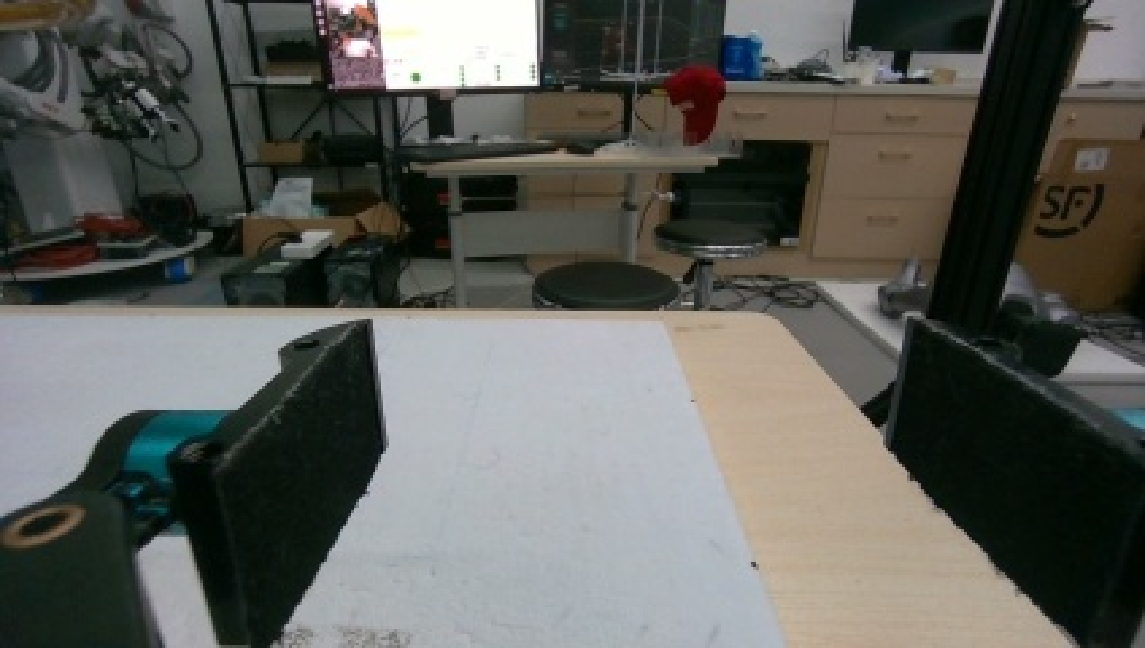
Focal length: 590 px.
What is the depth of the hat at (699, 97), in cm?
157.6
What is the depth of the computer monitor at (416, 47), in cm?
164.2
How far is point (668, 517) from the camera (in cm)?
24.8
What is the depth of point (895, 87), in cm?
248.5
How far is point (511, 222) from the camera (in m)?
1.936
